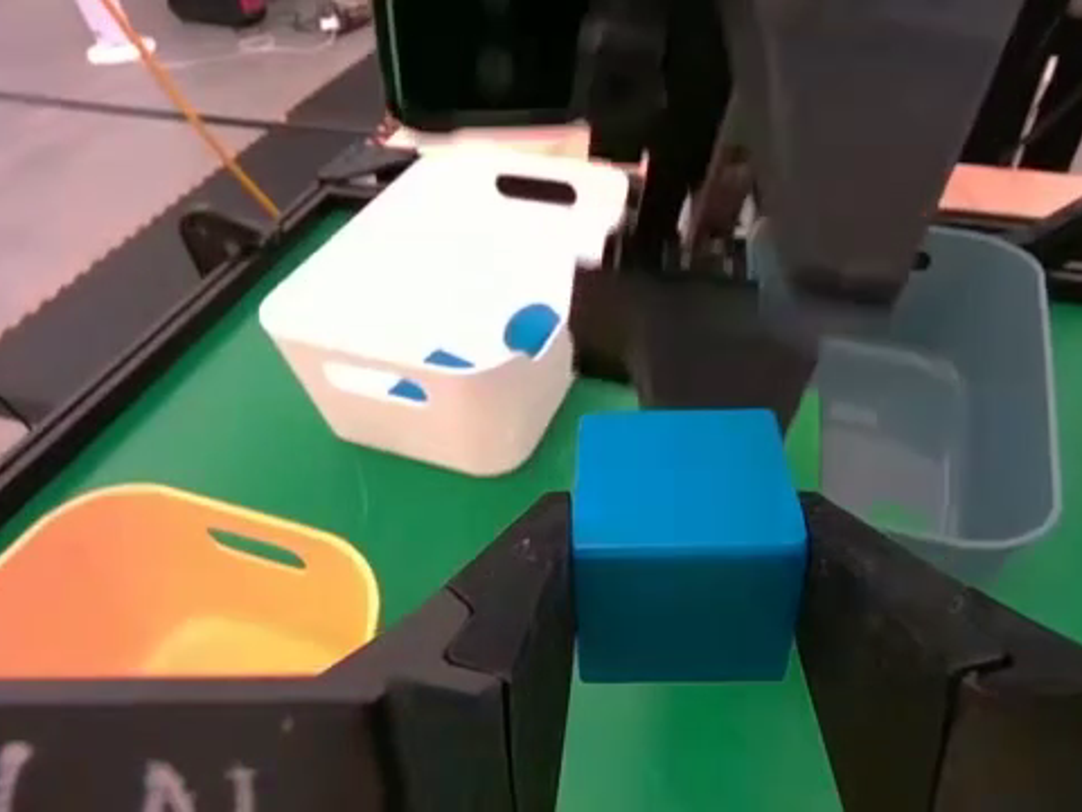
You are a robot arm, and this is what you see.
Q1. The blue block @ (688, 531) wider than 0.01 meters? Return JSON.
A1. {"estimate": true}

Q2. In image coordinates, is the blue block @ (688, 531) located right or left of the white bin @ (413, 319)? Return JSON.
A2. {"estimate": "right"}

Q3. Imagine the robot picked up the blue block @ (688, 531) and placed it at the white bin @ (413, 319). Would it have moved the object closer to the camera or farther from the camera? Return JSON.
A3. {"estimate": "farther"}

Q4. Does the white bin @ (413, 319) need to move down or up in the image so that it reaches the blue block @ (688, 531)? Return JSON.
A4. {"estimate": "down"}

